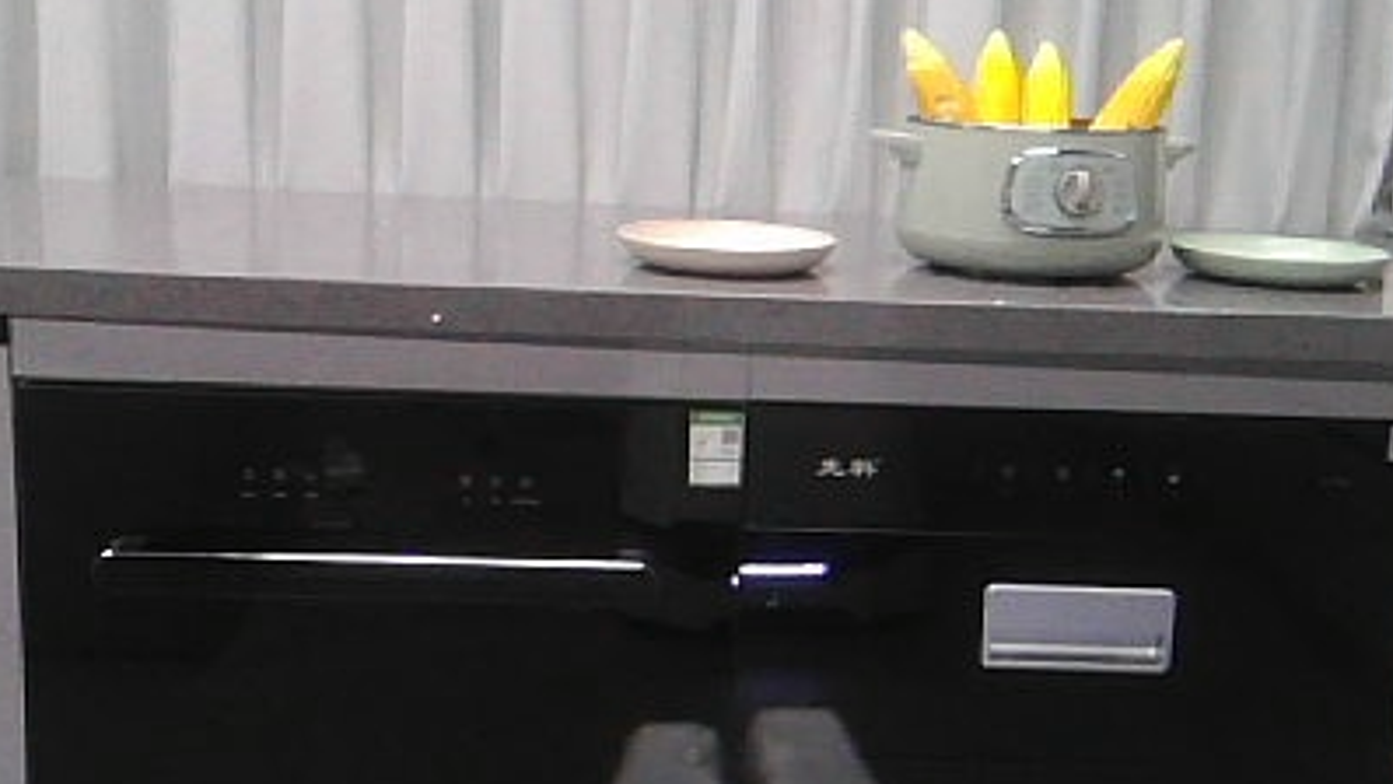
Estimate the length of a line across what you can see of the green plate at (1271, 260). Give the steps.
Real size ≈ 17.5 cm
Edges: (1176, 255), (1383, 267)
Size in pixels = √((1383 − 1176)² + (267 − 255)²) = 207 px
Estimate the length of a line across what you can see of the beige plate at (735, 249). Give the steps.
Real size ≈ 17.5 cm
Edges: (620, 243), (826, 255)
Size in pixels = √((826 − 620)² + (255 − 243)²) = 206 px
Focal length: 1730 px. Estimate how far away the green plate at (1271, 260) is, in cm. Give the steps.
Depth = focal length × real size / size in pixels = 1730 × 17.5 / 207 = 146.3 cm
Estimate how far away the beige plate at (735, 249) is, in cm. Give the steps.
Depth = focal length × real size / size in pixels = 1730 × 17.5 / 206 = 147.0 cm
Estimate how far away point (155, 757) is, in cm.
142.4
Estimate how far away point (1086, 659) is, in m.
1.470
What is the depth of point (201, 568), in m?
1.390
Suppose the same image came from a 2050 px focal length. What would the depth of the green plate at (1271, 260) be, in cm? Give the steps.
Depth = focal length × real size / size in pixels = 2050 × 17.5 / 207 = 173.3 cm
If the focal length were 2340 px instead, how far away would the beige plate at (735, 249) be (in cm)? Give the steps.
Depth = focal length × real size / size in pixels = 2340 × 17.5 / 206 = 198.8 cm
